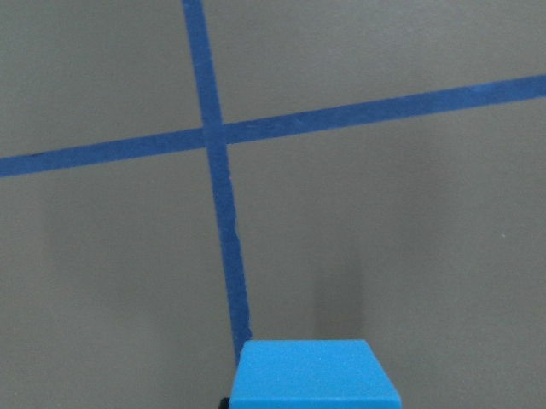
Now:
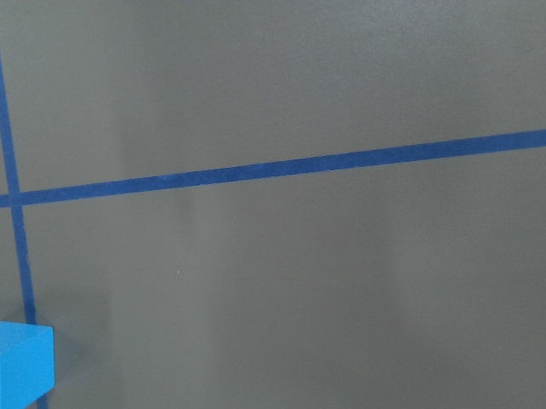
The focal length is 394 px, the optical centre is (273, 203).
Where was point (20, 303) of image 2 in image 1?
[219, 302]
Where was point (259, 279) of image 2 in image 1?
out of view
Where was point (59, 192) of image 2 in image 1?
[293, 122]
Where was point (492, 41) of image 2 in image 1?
out of view
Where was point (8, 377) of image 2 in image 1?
out of view
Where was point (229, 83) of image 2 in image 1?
out of view
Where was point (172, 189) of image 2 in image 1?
[489, 109]
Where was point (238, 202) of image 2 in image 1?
out of view
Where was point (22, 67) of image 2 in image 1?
out of view
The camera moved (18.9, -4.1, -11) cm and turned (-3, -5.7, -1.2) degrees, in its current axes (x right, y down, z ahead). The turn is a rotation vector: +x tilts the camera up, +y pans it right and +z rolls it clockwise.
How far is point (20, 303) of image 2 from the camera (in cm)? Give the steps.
Same point in image 1: (219, 302)
Lens distortion: small
Corrected for the turn = (219, 302) rotated by (3, 5.7, 1.2) degrees = (257, 279)
Disparity in x = 257 − 20 = 237 px
Pixels from centre = 257 − 273 = -16 px
Depth = (focal length × move right − pixels from centre × move ahead) / disparity = (394 × 18.9 − (-16) × (-11)) / 237 = (7446.6 − 176) / 237 = 7270.6 / 237 = 30.7 cm
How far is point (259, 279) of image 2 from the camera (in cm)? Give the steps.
Same point in image 1: out of view, so can't triangulate
Estimated depth ≈ 27.1 cm
